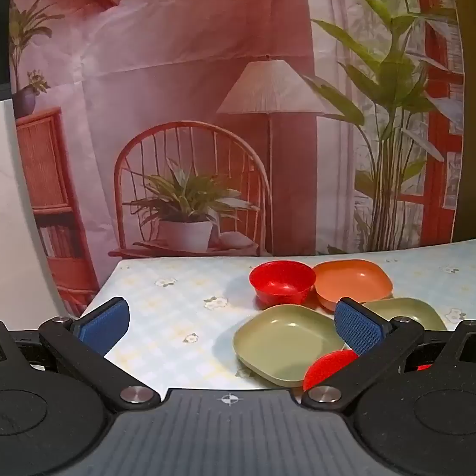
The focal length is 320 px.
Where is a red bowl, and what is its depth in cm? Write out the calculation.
Pixel: (282, 281)
Edge pixels: (252, 286), (315, 279)
Size in pixels = √((315 - 252)² + (286 - 279)²) = 63 px
True size ≈ 11.1 cm
Depth = focal length × true size / size in pixels = 320 × 11.1 / 63 = 56.4 cm
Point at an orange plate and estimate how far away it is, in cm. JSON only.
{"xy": [353, 278], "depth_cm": 57.9}
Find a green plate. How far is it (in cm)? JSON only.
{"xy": [286, 342], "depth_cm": 44.7}
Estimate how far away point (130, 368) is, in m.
0.423
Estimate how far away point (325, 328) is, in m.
0.448
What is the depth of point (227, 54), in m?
0.614
